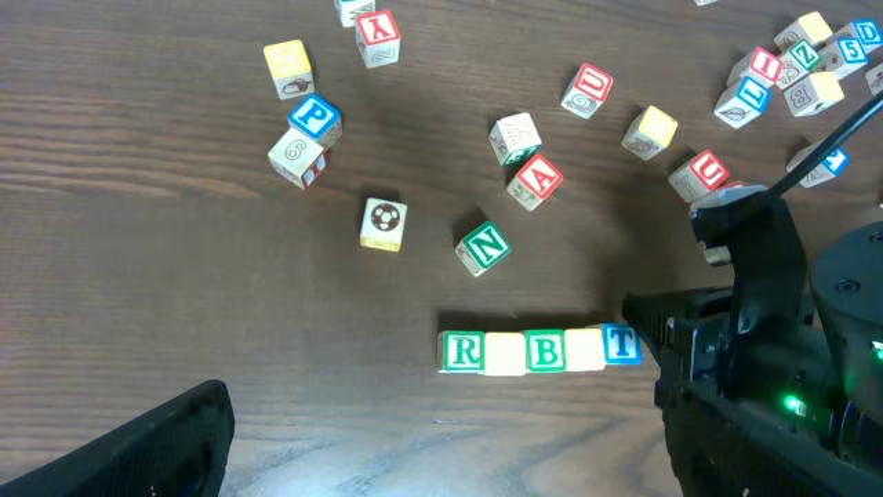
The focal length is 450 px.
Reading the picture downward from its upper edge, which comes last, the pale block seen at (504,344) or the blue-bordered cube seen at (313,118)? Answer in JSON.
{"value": "the pale block"}

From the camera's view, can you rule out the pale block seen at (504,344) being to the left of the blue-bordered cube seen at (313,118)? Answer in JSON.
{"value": "yes"}

